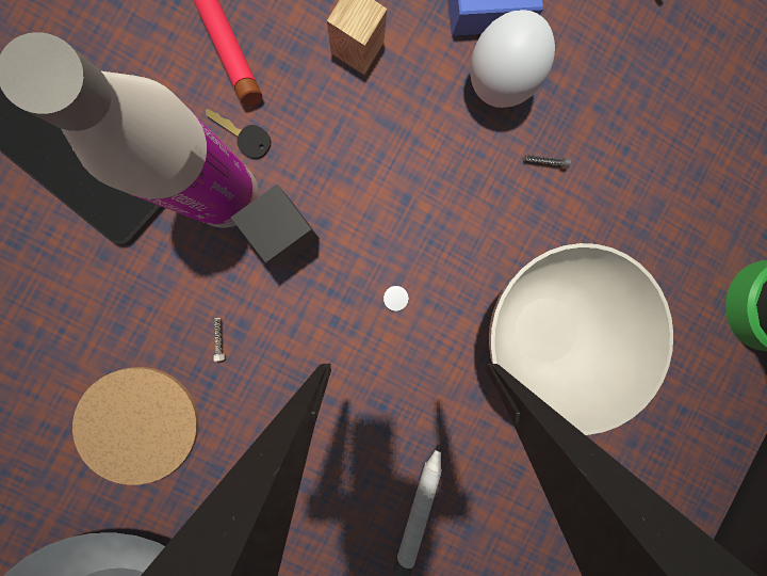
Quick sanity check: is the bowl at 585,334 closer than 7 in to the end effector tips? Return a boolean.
False
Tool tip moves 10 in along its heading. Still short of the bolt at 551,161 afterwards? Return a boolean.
False
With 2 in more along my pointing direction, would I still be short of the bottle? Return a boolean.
False
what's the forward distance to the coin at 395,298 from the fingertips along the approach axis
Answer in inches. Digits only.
5.7
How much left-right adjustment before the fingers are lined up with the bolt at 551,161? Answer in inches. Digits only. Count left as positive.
-5.6
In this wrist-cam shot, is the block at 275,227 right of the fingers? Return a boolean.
False
